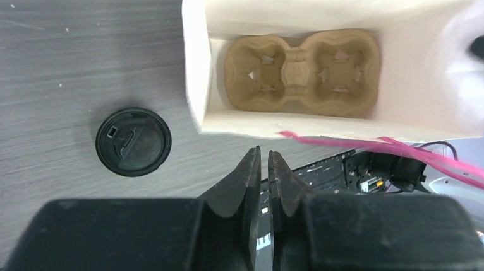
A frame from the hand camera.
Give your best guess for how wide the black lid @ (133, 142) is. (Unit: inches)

3.6 inches

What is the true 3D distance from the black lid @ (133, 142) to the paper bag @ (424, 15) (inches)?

14.9 inches

